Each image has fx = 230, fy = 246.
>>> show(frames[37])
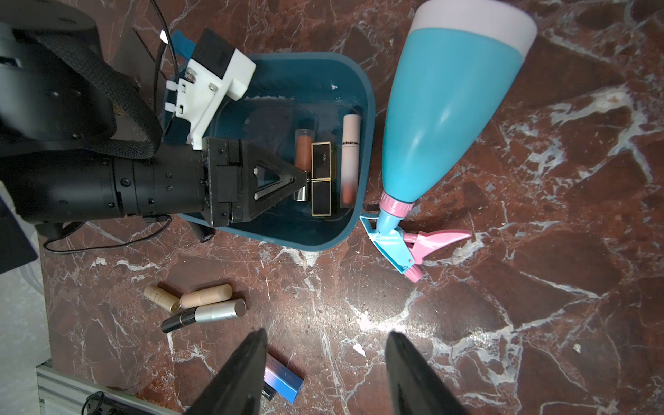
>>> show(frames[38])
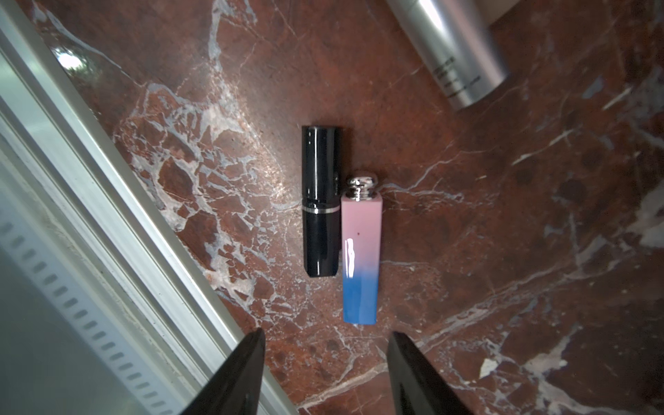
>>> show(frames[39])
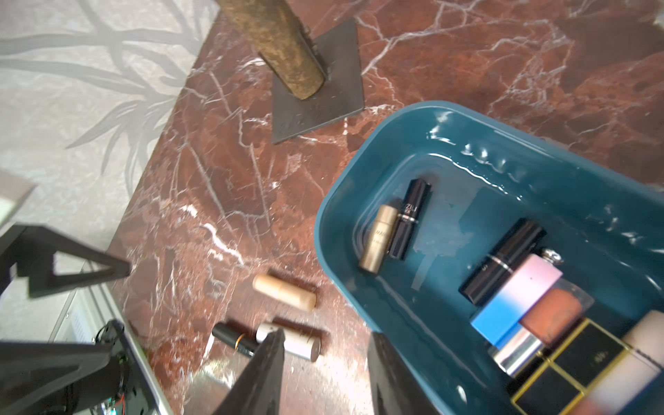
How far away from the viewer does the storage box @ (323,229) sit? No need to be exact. 0.22 meters.
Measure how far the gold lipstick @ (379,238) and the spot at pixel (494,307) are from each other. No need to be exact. 0.10 meters.
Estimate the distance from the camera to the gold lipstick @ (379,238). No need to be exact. 0.23 meters.
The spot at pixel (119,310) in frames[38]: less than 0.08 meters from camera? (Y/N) N.
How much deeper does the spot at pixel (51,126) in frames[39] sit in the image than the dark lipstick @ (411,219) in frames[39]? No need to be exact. 0.23 meters.
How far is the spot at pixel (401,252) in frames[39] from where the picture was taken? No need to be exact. 0.22 meters.
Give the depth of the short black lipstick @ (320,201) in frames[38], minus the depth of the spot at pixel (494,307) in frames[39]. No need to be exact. -0.06 meters.
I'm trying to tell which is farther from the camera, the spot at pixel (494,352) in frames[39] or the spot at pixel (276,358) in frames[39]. The spot at pixel (494,352) in frames[39].
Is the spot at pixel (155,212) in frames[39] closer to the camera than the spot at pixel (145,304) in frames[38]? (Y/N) N.
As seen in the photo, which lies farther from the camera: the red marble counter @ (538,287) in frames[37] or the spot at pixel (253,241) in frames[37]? The spot at pixel (253,241) in frames[37].
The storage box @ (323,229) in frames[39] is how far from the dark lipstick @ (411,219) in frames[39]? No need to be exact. 0.08 meters.
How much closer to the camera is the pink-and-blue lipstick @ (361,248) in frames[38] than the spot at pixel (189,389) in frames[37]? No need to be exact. 0.26 meters.
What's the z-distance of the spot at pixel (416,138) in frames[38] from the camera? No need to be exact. 0.12 meters.
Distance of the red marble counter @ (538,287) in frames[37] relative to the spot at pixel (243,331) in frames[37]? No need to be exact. 0.35 meters.
